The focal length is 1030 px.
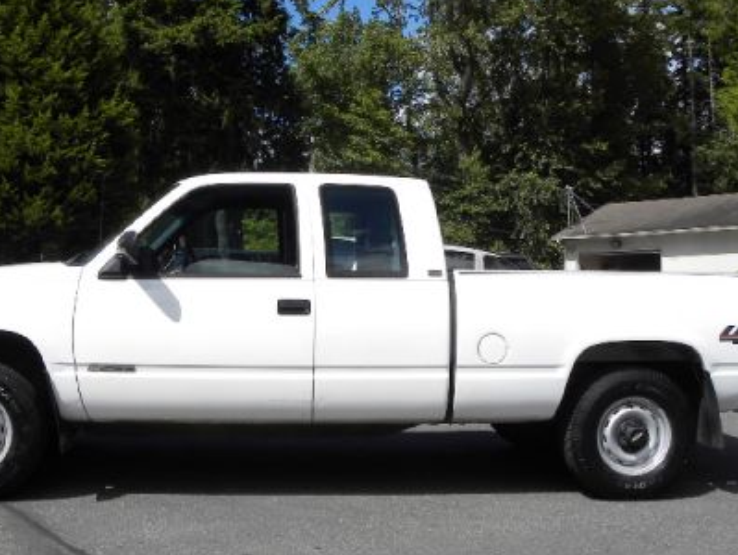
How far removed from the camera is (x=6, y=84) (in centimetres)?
2737

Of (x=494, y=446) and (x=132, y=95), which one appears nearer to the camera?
(x=494, y=446)

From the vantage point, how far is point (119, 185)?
3048cm

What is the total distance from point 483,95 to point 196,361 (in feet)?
128

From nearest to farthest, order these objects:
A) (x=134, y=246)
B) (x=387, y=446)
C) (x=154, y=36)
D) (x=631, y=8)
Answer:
(x=134, y=246), (x=387, y=446), (x=154, y=36), (x=631, y=8)

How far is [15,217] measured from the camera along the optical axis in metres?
27.4

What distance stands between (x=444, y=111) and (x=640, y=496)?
1459 inches

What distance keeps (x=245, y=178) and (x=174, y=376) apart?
136 cm

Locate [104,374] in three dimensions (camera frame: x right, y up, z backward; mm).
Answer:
(-1614, -593, -6208)

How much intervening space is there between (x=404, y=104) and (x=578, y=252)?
9.67m

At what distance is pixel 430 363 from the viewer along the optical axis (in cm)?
637

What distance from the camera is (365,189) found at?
6605 mm

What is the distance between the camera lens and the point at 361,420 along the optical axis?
643 cm

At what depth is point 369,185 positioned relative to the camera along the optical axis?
21.7 feet

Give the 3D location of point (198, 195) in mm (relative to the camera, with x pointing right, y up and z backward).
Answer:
(-1089, 526, -6512)

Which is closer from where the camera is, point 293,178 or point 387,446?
point 293,178

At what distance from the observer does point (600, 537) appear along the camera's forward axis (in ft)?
19.4

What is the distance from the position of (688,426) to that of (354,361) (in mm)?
2288

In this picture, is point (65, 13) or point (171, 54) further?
point (171, 54)

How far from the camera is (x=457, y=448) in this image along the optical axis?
8.52 metres

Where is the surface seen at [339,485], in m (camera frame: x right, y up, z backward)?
(-0.20, -1.41, -7.03)

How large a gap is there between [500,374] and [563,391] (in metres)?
0.45

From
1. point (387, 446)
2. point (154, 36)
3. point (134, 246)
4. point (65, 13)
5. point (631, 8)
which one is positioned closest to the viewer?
point (134, 246)
